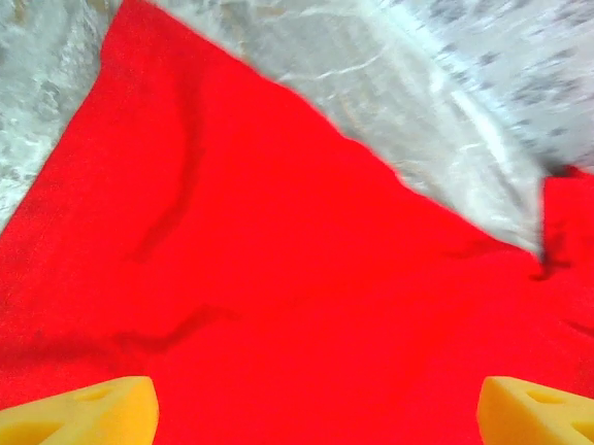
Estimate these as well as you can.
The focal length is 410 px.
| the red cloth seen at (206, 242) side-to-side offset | left: 5.7 centimeters |
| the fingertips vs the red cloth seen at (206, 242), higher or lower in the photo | lower |
